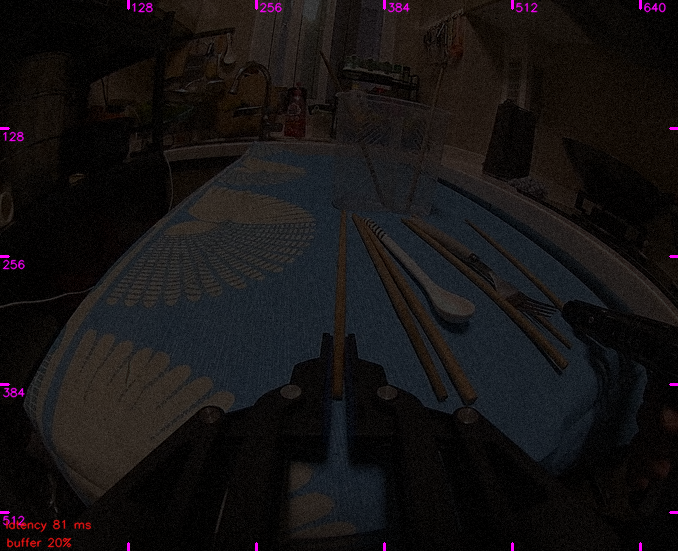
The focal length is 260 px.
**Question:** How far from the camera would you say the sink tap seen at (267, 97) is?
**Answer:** Close to 94.6 cm.

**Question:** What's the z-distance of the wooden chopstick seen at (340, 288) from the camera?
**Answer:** That's 17.8 cm.

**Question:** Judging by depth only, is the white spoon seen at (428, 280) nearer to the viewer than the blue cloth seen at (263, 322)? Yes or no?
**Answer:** no

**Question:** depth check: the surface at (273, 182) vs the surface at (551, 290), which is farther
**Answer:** The surface at (273, 182), it's more distant.

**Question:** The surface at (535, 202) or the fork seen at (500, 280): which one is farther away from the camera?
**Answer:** The surface at (535, 202) is more distant.

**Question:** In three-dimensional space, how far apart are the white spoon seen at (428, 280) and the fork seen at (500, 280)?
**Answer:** It comes to 8.0 cm.

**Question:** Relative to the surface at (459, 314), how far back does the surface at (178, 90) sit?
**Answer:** The surface at (178, 90) sits 55.3 cm further back.

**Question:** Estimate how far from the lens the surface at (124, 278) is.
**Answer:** Roughly 14.4 cm.

